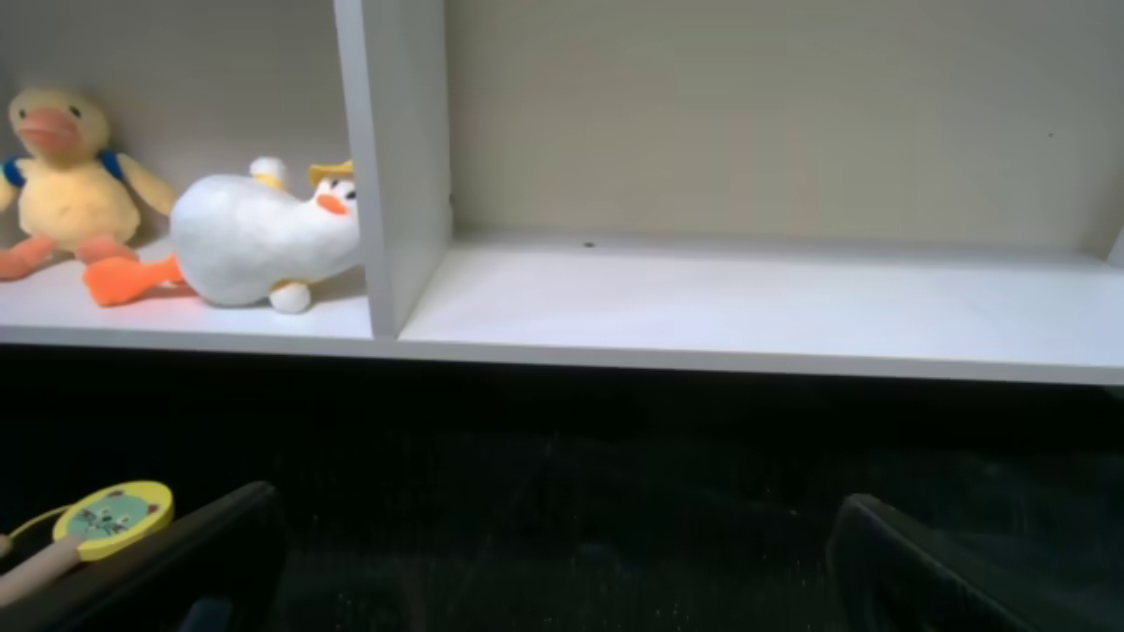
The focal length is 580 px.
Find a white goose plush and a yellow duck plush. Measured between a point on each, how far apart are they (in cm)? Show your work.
White goose plush: at (264, 243), depth ≈ 32.2 cm
Yellow duck plush: at (79, 216), depth ≈ 38.0 cm
Gap in the image plane ≈ 15.5 cm
Depth gap = 38.0 - 32.2 = 5.8 cm
Total distance = sqrt(gap in the image plane^2 + depth gap^2) = sqrt(15.5^2 + 5.8^2) = 16.5 cm
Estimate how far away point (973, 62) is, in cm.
42.1
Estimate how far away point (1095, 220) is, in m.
0.47
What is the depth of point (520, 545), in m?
0.31
